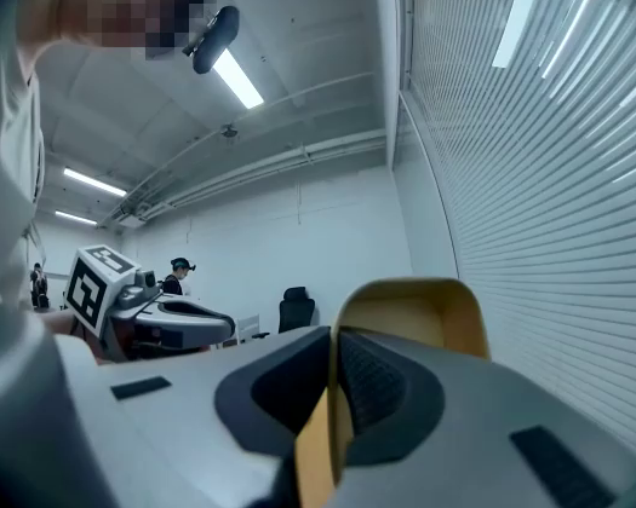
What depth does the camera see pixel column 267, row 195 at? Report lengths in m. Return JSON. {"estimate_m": 2.73}
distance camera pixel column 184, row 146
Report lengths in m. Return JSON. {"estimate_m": 2.56}
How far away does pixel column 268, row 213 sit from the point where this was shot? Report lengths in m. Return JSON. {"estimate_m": 2.68}
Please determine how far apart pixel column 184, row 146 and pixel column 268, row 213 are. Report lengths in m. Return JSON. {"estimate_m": 2.11}
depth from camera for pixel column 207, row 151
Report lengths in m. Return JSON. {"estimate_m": 2.51}
